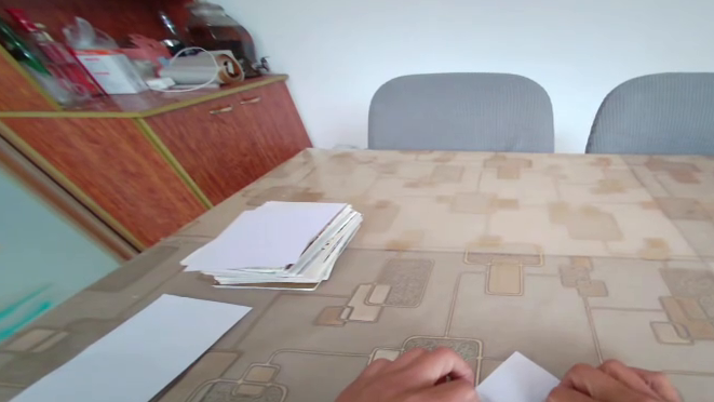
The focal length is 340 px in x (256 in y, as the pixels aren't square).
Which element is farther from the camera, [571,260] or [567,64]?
[567,64]

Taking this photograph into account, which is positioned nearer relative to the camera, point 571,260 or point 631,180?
point 571,260

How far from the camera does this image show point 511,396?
19.5 cm

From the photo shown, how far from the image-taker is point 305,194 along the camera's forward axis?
1.980 ft

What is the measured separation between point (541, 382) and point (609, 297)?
13.5cm

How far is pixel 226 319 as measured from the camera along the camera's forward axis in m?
0.35

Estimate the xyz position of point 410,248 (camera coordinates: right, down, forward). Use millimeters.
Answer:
(61, 74, 406)

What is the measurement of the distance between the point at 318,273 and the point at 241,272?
6.5 cm

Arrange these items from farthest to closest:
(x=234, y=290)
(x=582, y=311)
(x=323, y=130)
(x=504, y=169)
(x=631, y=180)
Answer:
1. (x=323, y=130)
2. (x=504, y=169)
3. (x=631, y=180)
4. (x=234, y=290)
5. (x=582, y=311)

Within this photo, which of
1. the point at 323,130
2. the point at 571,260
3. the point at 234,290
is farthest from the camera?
the point at 323,130

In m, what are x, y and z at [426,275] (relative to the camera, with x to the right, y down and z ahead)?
(0.070, 0.103, 0.351)

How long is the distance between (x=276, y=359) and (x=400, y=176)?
41.7cm

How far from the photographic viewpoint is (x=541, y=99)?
2.260ft

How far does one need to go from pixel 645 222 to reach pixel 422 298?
0.33 m

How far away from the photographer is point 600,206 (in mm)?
410

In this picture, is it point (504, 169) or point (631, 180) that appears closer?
point (631, 180)

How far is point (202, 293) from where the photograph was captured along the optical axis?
40.1 cm

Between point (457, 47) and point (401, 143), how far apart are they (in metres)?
1.24

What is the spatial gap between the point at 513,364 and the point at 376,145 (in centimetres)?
65.5

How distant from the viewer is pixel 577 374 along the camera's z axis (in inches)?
6.66

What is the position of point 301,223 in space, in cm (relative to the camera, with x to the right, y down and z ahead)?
(-5.7, 3.6, 42.5)

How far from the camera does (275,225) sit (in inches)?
16.98

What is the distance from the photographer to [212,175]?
143.9 cm
